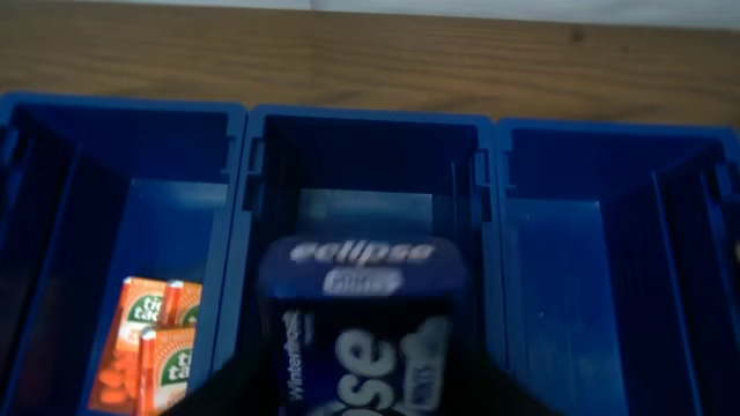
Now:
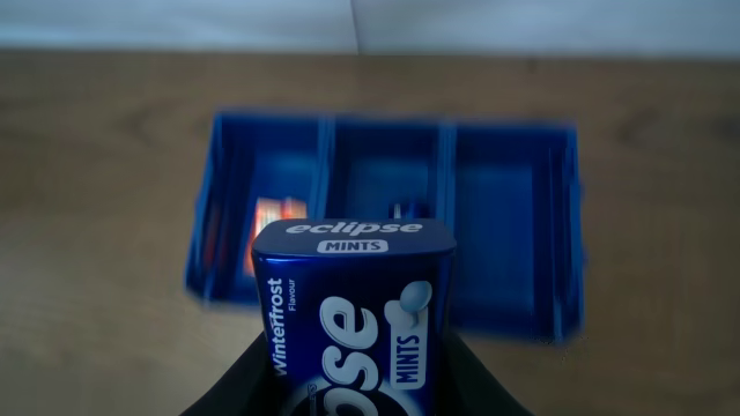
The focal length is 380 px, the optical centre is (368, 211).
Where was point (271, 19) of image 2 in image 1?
out of view
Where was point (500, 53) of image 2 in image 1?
[531, 15]
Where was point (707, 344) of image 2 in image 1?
out of view
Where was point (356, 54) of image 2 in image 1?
[307, 10]
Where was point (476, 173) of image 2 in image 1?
[515, 205]
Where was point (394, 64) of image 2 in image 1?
[369, 28]
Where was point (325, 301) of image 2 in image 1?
moved
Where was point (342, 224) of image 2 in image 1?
on the gripper
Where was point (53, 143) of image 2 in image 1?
out of view
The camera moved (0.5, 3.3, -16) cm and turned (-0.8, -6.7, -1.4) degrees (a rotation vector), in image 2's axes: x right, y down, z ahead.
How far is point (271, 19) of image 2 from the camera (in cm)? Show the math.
In image 1: out of view, so can't triangulate
Depth: about 36.9 cm
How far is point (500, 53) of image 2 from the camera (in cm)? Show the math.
In image 1: (531, 15)
Lens distortion: small
Without the rotation = (531, 15) rotated by (0.8, 6.7, 1.4) degrees = (593, 1)
Disparity in x = 593 - 500 = 93 px
Pixels from centre = 593 - 368 = 225 px
Depth = (focal length * move right - pixels from centre * move ahead) / disparity = (380 * 0.5 - 225 * (-16)) / 93 = (190 - (-3600)) / 93 = 3790 / 93 = 40.8 cm
